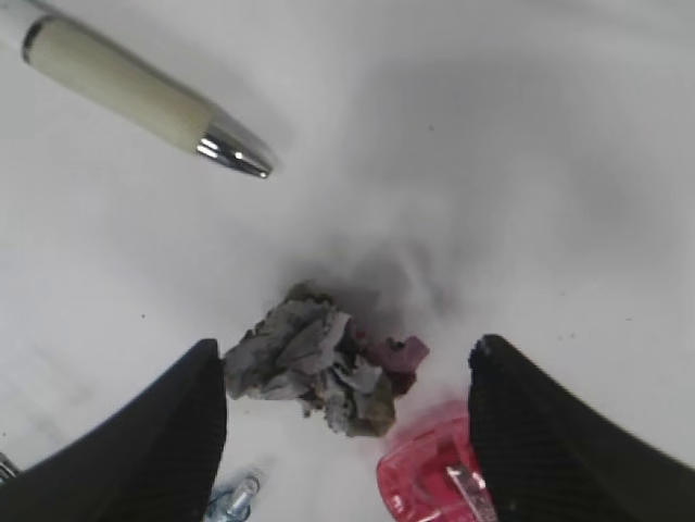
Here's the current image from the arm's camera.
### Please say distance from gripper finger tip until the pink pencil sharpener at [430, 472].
5.1 cm

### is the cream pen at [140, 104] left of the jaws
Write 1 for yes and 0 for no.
1

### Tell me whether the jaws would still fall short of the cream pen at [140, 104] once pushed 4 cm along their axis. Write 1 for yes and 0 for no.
0

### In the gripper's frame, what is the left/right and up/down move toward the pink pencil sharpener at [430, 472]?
right by 2.3 cm, down by 4.5 cm

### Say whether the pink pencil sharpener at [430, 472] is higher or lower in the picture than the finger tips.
lower

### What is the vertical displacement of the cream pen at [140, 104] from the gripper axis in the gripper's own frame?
up by 5.2 cm

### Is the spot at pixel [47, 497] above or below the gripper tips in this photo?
below

